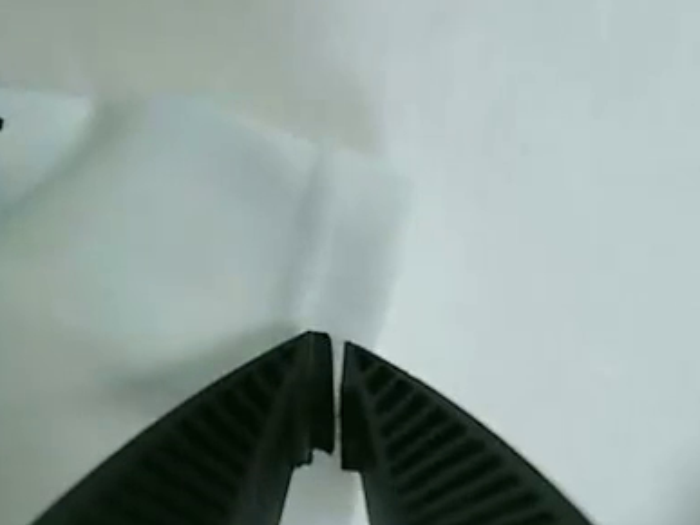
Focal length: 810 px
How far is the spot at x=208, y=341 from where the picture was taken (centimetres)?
15.4 centimetres or so.

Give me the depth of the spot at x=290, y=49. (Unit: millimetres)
Its depth is about 141 millimetres.

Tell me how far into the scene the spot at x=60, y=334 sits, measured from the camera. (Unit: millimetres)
Estimated at 151 millimetres.

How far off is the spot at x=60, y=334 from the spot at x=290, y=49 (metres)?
About 0.066 metres, straight-line.

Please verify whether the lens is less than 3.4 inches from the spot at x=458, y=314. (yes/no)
No

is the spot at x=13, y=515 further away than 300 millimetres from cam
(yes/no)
No

